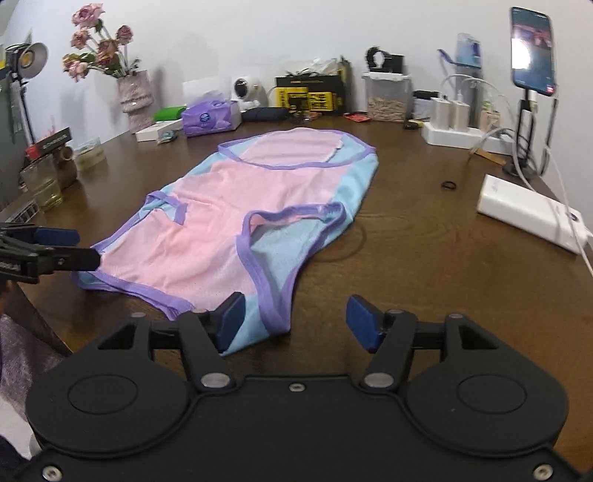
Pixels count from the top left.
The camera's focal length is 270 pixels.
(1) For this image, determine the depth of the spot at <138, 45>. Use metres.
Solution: 0.83 metres.
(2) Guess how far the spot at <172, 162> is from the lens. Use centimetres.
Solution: 51 centimetres.
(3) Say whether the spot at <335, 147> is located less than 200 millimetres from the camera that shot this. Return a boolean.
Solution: False
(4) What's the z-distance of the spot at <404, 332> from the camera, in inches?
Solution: 3 inches.
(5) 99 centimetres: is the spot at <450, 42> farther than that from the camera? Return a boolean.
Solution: False
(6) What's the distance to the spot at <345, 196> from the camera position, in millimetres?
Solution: 315 millimetres.
